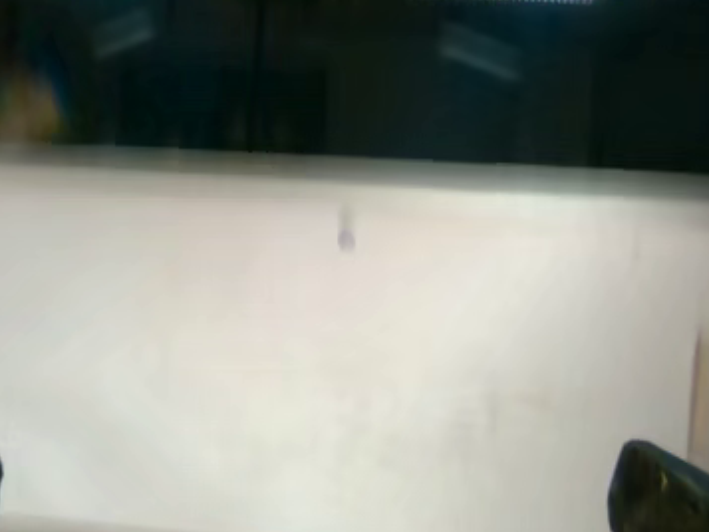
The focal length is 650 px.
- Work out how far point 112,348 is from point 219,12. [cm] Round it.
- 35 centimeters
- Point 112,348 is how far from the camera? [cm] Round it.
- 63 centimeters
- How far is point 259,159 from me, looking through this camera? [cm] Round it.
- 62 centimeters
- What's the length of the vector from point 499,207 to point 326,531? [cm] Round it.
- 36 centimeters
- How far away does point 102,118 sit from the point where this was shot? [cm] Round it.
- 62 centimeters
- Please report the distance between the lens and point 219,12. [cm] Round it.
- 61 centimeters
